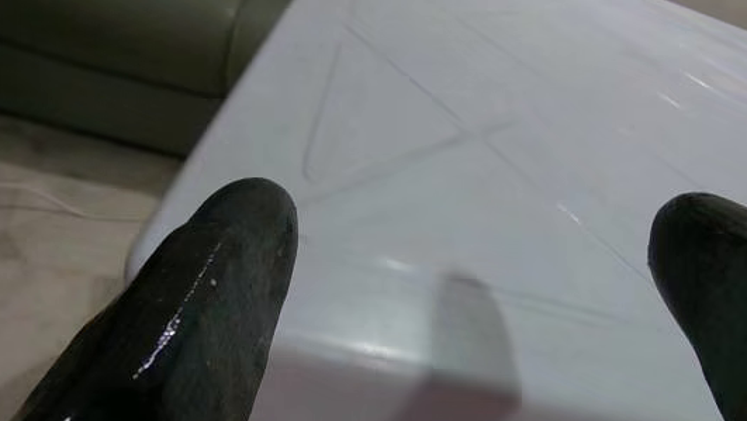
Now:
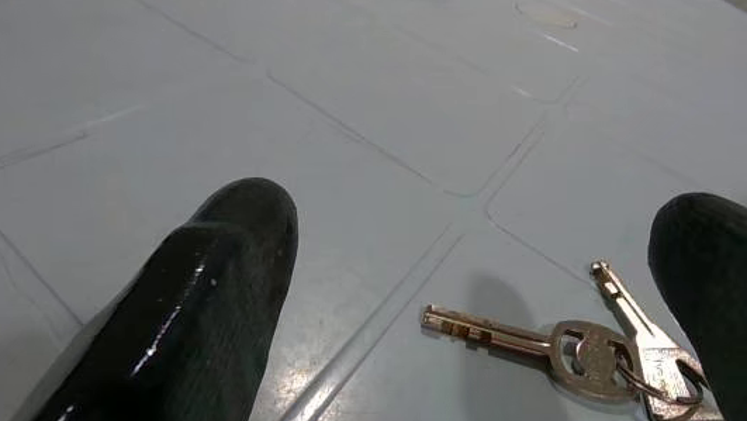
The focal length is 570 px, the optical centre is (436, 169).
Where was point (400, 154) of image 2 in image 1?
hidden
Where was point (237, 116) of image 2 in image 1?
[576, 143]
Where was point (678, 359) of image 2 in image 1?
out of view
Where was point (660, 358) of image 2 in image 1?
out of view
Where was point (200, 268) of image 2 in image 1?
on the gripper
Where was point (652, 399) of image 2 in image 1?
out of view
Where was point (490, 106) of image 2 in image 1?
[724, 165]
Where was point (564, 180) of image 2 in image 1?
out of view
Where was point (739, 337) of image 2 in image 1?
on the gripper
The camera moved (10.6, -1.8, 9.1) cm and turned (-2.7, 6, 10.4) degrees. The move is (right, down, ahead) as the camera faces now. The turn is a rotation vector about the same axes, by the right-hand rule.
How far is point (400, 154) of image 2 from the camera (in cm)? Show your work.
Match in image 1: hidden, so can't triangulate
Estimated depth ≈ 20.7 cm
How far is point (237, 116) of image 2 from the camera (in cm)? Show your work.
Match in image 1: (576, 143)
Lens distortion: small
With the camera's turn undone = (576, 143) rotated by (2.7, -6, -10.4) degrees = (506, 98)
Shift in x = 506 - 237 = 269 px
Pixels from centre = 506 - 436 = 70 px
Depth = (focal length × move right - pixels from centre × move ahead) / shift = (570 × 10.6 - 70 × 9.1) / 269 = (6042 - 637) / 269 = 5405 / 269 = 20.1 cm
